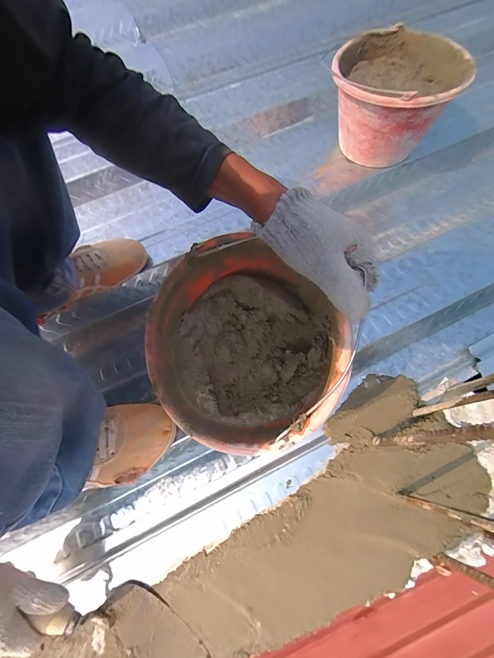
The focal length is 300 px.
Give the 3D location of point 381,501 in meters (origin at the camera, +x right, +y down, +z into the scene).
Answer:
(0.208, 0.268, 0.459)

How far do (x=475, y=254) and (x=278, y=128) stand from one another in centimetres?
55.9

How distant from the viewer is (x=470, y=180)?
2.256 feet

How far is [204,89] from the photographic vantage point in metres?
0.882

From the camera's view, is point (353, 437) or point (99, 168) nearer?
point (353, 437)

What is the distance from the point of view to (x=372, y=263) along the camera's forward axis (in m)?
0.275

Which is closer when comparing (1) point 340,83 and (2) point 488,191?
(1) point 340,83

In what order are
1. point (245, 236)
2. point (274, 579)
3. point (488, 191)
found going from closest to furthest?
point (245, 236) → point (274, 579) → point (488, 191)

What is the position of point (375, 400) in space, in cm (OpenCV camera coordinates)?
(21.4, 11.9, 49.1)

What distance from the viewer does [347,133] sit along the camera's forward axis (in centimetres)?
61.8

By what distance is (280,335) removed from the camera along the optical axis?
43.0 centimetres

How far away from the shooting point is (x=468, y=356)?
0.526 metres

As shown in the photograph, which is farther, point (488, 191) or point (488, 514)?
point (488, 191)

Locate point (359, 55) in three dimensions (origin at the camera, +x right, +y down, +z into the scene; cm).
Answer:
(23.7, -57.7, 62.3)

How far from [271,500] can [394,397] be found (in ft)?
0.855

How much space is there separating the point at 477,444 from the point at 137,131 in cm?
65.8

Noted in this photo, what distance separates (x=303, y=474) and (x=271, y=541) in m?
0.106

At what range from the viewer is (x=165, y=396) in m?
0.363

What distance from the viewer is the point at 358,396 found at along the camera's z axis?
0.508 m

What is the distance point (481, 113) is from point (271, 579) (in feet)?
3.455

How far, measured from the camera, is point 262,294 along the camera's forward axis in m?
0.387

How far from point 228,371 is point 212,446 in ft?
0.335

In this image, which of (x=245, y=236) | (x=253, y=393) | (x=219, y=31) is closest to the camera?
(x=245, y=236)
